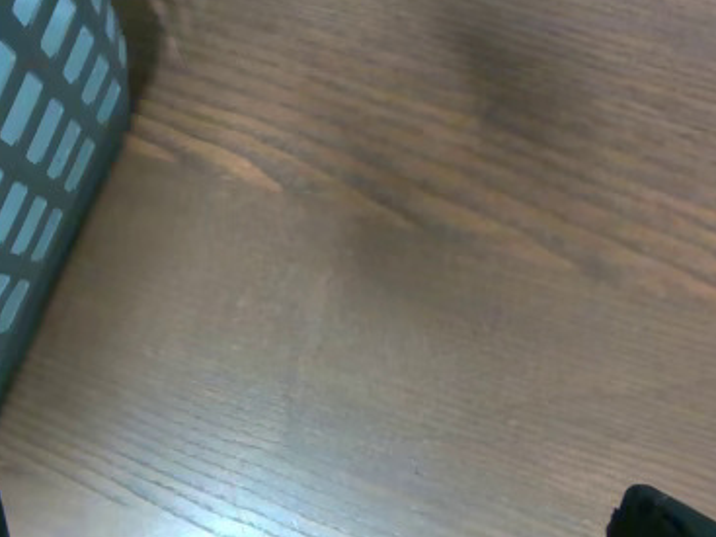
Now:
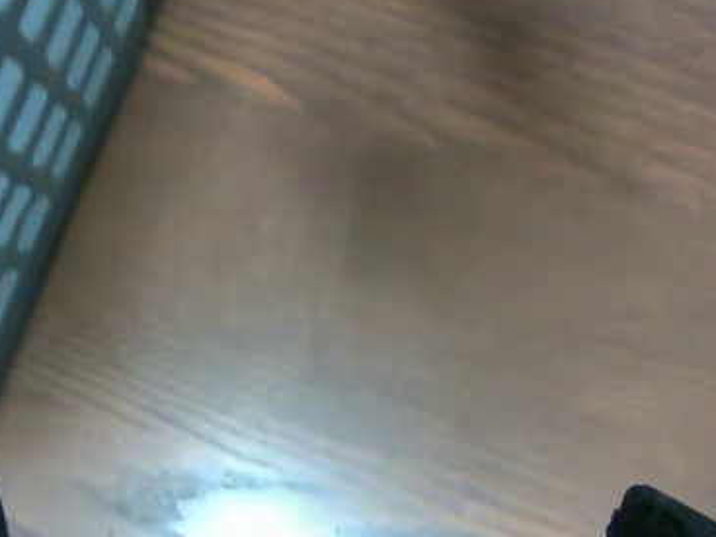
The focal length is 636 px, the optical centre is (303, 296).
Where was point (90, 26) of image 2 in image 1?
[73, 120]
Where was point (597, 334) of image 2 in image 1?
[566, 415]
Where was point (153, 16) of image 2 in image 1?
[137, 99]
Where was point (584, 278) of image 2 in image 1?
[552, 359]
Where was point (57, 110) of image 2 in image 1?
[38, 200]
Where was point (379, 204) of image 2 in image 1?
[353, 283]
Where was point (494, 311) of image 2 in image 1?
[465, 391]
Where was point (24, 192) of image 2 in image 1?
[4, 278]
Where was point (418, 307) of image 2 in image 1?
[391, 386]
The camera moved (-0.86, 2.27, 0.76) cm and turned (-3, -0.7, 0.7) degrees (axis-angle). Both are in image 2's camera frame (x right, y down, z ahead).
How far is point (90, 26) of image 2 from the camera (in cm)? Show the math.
Match in image 1: (73, 120)
Lens distortion: small
Corrected for the turn = (73, 120) rotated by (3, 0.7, -0.7) degrees = (76, 87)
Parallax in y = 87 − 26 = 61 px
Pixels from centre = 87 − 296 = -209 px
Depth = (focal length × move down − pixels from centre × move ahead) ÷ parallax = (636 × 2.27 − (-209) × 0.76) ÷ 61 = (1443.72 − (-158.84)) ÷ 61 = 1602.56 ÷ 61 = 26.3 cm
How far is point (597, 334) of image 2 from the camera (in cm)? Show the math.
Match in image 1: (566, 415)
Lens distortion: small
Corrected for the turn = (566, 415) rotated by (3, 0.7, -0.7) degrees = (574, 378)
Parallax in y = 378 − 334 = 44 px
Pixels from centre = 378 − 296 = 82 px
Depth = (focal length × move down − pixels from centre × move ahead) ÷ parallax = (636 × 2.27 − 82 × 0.76) ÷ 44 = (1443.72 − 62.32) ÷ 44 = 1381.4 ÷ 44 = 31.4 cm
